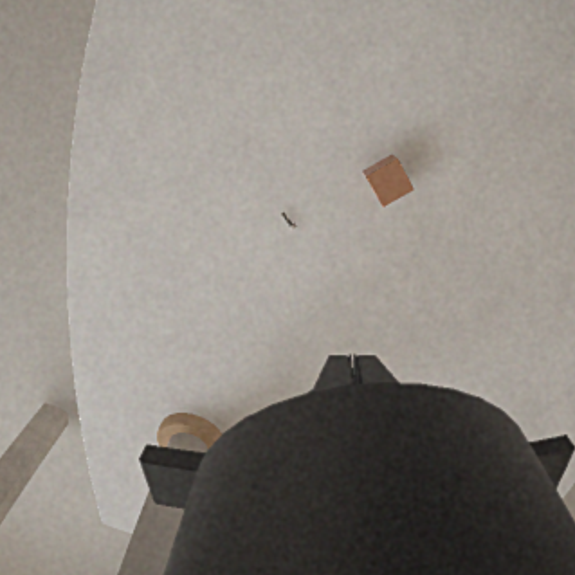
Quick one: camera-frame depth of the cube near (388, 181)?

350 mm.

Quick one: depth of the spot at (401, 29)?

319 mm.

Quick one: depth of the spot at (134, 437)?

556 mm.

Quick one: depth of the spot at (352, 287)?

431 mm.

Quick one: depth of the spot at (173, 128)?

375 mm.

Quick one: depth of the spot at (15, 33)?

908 mm.

